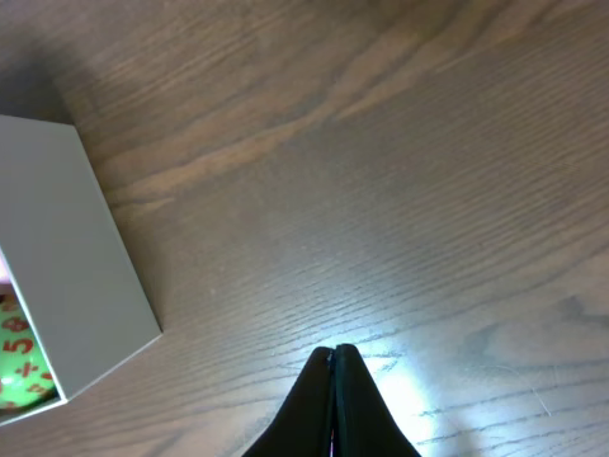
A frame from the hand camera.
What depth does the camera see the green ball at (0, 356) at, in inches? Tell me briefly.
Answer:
Its depth is about 10.1 in.
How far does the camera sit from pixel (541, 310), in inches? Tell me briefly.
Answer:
Approximately 11.0 in.
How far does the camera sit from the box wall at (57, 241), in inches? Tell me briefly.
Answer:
It's about 11.2 in away.
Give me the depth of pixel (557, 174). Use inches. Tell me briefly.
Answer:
Maybe 10.5 in.
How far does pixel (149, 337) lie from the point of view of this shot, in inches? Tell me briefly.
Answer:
13.1 in, roughly.
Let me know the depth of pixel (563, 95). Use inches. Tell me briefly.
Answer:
Looks like 10.2 in.
